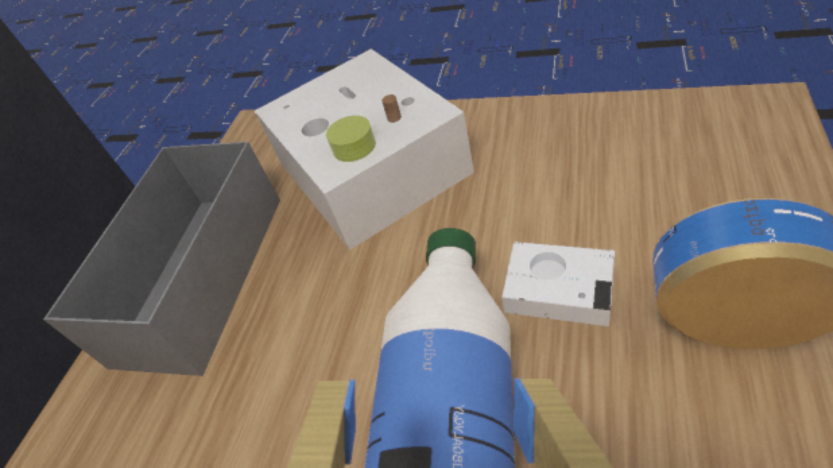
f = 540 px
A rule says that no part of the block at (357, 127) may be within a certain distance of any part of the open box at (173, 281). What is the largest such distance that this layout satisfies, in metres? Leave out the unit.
0.020
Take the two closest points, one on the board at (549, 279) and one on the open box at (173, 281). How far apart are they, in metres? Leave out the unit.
0.190
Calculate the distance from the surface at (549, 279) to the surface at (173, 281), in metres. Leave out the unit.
0.228
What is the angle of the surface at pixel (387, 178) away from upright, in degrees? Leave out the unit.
0
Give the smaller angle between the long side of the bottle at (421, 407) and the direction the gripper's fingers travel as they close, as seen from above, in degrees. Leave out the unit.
83
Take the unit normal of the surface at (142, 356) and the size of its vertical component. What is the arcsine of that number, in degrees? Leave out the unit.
0
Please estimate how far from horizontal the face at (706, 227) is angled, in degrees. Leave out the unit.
34
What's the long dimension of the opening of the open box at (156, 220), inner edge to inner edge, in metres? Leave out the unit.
0.155
